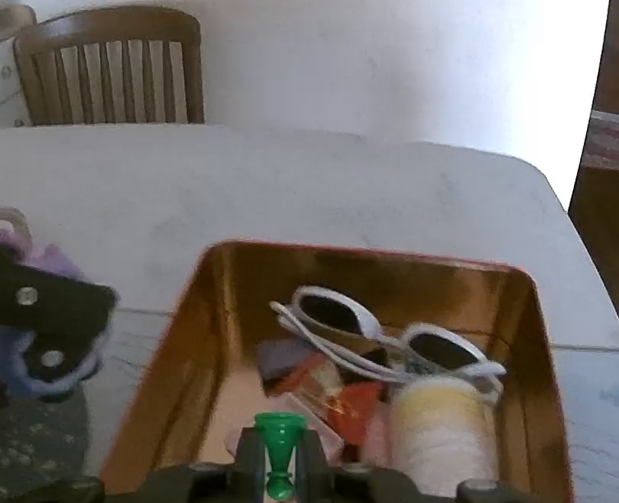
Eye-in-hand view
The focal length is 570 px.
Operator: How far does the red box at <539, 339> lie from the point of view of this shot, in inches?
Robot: 10.0 inches
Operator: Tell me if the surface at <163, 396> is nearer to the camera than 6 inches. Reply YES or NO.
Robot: NO
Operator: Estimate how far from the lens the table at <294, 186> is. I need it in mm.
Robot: 487 millimetres
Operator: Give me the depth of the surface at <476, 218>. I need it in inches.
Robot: 17.6 inches
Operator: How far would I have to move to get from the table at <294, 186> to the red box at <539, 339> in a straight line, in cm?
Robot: 27.9 centimetres
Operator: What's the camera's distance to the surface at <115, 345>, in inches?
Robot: 13.1 inches
